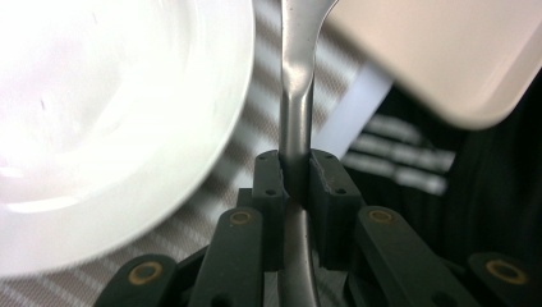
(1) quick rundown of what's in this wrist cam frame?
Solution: A black gripper is in the foreground with a shiny metal utensil between its fingers. Behind it are a white plate on the left, a beige tray at the upper right, and a striped cloth underneath. Some black fabric with white stripes is on the right.
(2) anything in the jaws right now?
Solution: a silver metal utensil
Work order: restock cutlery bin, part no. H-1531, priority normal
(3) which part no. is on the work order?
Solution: H-1531
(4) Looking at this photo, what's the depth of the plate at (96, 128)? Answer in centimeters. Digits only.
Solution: 14.2
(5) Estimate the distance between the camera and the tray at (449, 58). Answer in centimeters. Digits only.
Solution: 16.6
